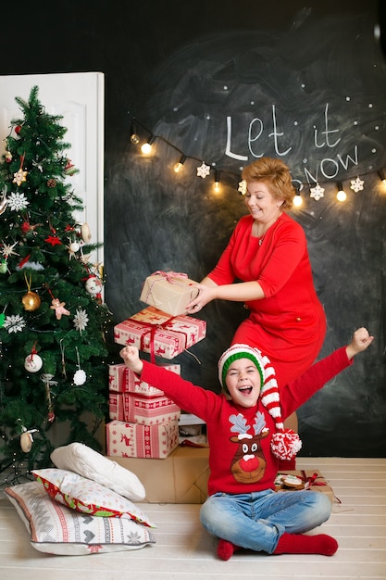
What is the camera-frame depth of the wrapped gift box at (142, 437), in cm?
353.1
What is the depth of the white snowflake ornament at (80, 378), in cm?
360.5
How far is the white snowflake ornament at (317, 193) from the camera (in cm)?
425.4
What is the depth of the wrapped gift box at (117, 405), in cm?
364.8
